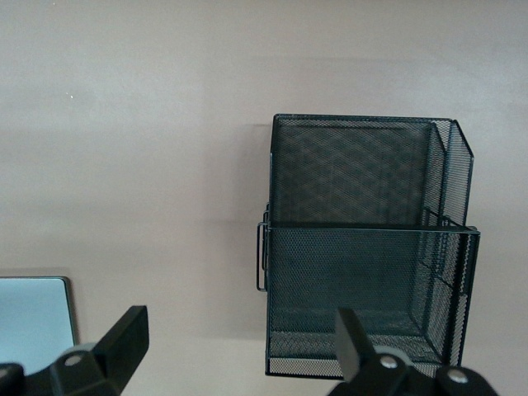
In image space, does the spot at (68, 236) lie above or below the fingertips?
The spot at (68, 236) appears above the fingertips in the frame.
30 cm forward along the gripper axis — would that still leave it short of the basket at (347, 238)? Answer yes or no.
yes
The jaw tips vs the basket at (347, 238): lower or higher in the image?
In the image, the jaw tips appear lower than the basket at (347, 238).
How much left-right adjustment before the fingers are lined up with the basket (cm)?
14.9 cm to the right or so.
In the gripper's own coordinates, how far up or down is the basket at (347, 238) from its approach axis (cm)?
Move the gripper 4.7 cm down.
